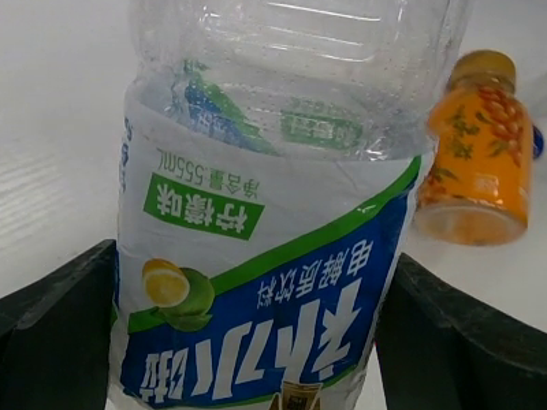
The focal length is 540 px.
range point (6,256) to point (96,75) (cm) ... 10.4
point (162,201) depth (cm) ... 10.0
farthest of point (401,301) and point (25,81) ... point (25,81)
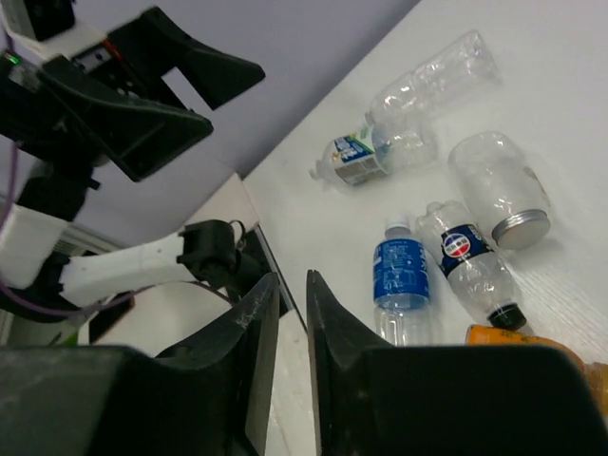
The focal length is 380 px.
range point (468,128) to point (30,104) (cm) ... 49.6
point (251,175) depth (cm) ... 79.4
farthest of point (305,53) and point (468,128) ... point (305,53)
